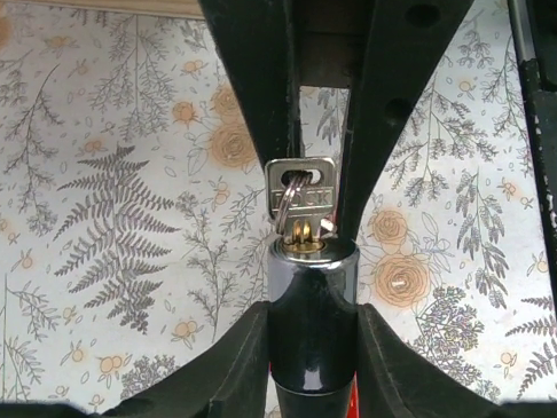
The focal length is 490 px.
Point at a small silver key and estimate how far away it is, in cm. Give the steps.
Location: (297, 212)
Edge pixels: (299, 158), (303, 236)
Size in pixels = sqrt((303 - 299)^2 + (236 - 158)^2) = 78 px
True size ≈ 2.0 cm
Depth = focal length * true size / size in pixels = 490 * 2.0 / 78 = 12.6 cm
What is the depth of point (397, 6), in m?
0.108
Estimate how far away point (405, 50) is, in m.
0.121
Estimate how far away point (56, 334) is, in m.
0.366
